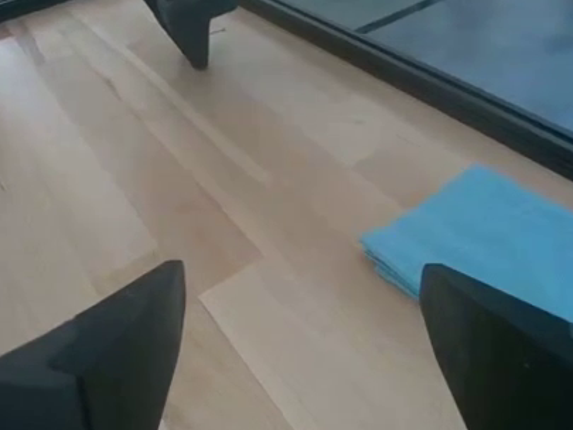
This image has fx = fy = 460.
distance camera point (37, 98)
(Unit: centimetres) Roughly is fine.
42
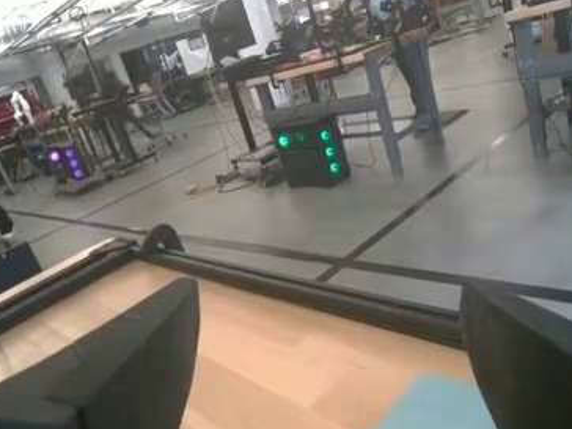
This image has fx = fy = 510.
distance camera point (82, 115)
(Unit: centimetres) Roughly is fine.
446
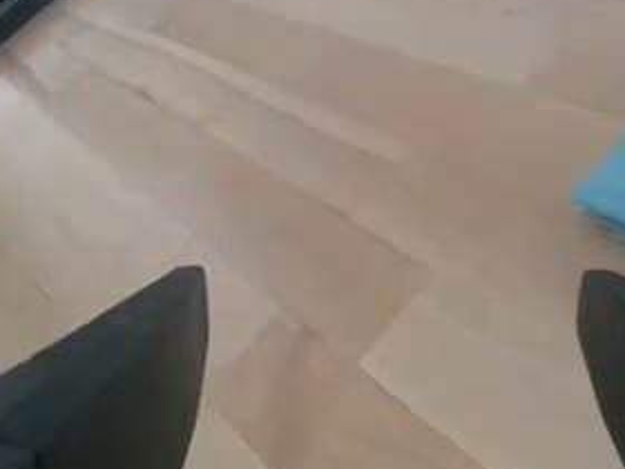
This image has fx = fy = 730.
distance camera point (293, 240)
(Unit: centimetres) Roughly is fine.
32
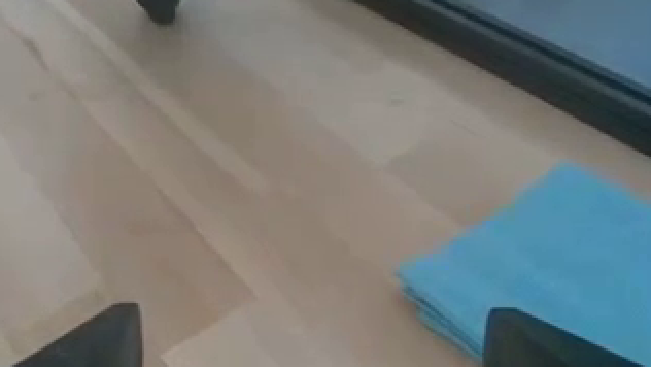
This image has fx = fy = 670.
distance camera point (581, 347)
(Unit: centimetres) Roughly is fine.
10
